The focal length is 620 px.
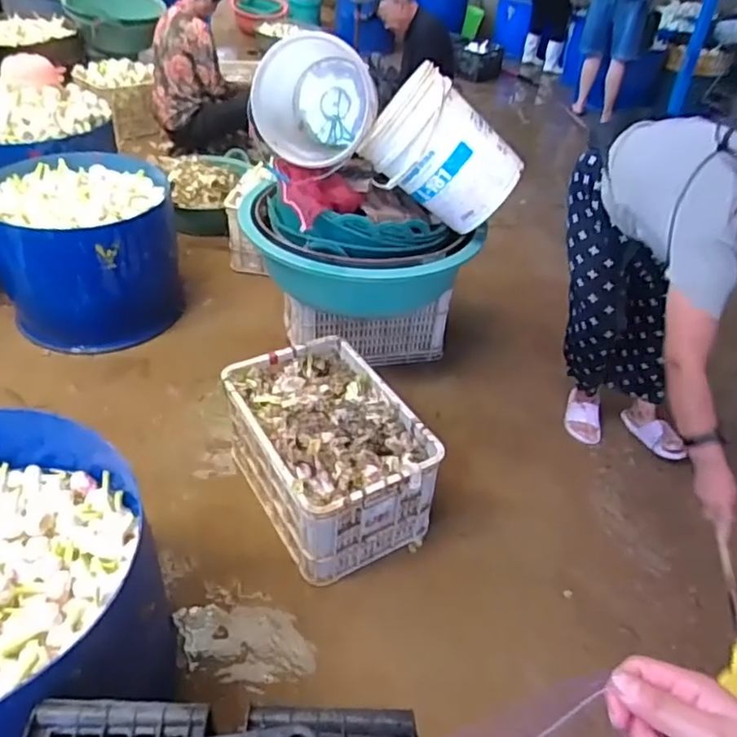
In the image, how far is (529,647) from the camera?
4.581 ft

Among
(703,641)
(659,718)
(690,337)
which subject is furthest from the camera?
(703,641)

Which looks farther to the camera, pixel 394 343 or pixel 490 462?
pixel 394 343

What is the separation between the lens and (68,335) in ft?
6.67

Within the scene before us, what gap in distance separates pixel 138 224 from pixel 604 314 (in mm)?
1361

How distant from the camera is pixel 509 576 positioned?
143.6 centimetres

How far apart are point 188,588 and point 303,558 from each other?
10.17 inches

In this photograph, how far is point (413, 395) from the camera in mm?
2062

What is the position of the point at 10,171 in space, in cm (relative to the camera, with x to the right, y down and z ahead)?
(-122.1, -67.1, 210.6)

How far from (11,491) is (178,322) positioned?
3.433 feet

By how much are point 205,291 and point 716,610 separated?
222.8 centimetres

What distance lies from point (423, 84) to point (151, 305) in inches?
43.57

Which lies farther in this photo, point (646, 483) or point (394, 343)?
point (394, 343)

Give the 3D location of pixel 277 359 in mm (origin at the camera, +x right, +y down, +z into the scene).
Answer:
(-243, -23, 1652)

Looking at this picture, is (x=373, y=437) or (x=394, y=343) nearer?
(x=373, y=437)

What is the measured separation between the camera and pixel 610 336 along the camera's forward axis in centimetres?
162.8

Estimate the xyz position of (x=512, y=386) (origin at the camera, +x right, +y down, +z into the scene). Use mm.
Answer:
(479, 58, 2054)

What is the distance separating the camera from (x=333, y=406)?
1512 millimetres

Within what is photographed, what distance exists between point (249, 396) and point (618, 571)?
3.384ft

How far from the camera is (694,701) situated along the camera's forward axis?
35.5 cm

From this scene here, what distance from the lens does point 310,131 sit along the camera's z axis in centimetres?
191.4

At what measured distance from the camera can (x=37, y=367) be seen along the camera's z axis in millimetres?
1959

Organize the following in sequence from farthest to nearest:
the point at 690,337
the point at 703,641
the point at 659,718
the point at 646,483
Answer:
the point at 646,483 → the point at 703,641 → the point at 690,337 → the point at 659,718
